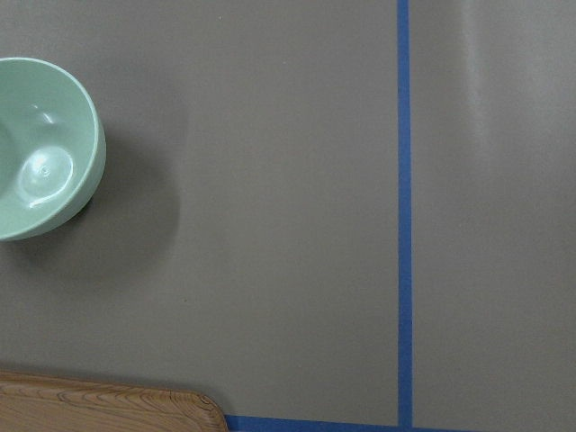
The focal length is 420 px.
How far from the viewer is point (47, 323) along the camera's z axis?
0.306 meters

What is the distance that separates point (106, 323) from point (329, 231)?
178 mm

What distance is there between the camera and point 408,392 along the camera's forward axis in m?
0.292

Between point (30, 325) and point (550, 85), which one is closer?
point (30, 325)

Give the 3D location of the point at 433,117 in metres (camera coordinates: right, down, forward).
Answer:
(0.119, -0.083, 0.345)

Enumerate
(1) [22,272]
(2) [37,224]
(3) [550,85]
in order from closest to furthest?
(2) [37,224] < (1) [22,272] < (3) [550,85]

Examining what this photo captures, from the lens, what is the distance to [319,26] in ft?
1.210

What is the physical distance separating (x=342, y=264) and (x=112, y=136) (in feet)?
0.698

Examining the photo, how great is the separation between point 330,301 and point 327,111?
0.155 metres

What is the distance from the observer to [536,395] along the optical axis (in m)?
0.292

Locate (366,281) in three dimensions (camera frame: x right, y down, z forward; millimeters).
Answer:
(58, 47, 312)

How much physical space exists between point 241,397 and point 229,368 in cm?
2.1

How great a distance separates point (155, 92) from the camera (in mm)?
353

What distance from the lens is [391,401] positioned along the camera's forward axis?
0.291 m

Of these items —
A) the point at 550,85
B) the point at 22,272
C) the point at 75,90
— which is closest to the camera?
the point at 75,90

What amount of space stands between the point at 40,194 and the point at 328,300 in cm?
23.5

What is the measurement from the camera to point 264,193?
0.330m

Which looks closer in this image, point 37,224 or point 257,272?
point 37,224

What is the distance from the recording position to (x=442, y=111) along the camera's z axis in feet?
1.137

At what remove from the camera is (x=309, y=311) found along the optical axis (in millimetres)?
307

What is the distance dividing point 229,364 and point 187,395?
0.114 ft

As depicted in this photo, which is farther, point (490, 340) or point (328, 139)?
point (328, 139)

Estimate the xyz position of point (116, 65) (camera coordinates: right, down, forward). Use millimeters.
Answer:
(-148, -132, 360)
